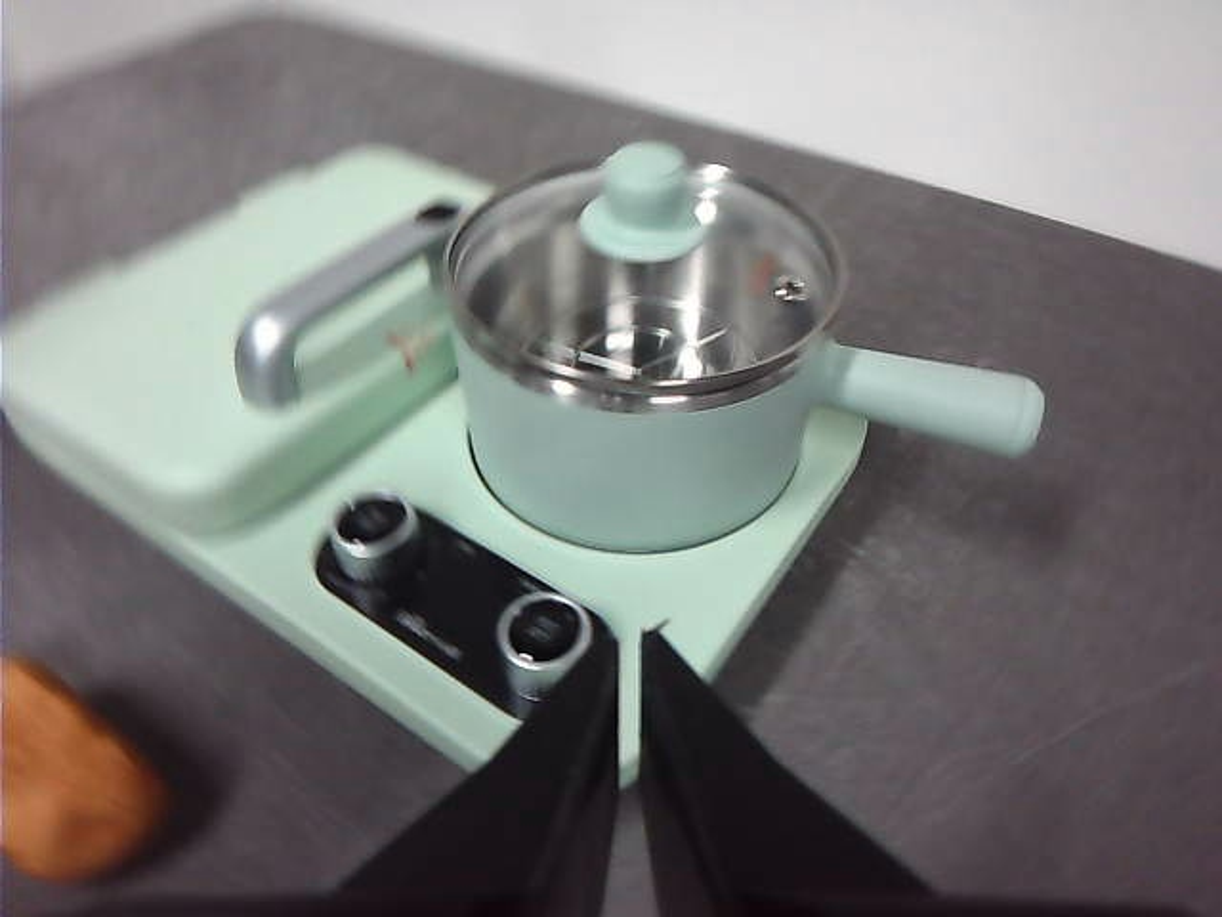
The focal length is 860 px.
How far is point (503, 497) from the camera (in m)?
0.366
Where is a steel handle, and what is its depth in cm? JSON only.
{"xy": [264, 352], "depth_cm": 34.3}
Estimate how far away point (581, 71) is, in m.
0.816
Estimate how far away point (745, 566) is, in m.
0.350
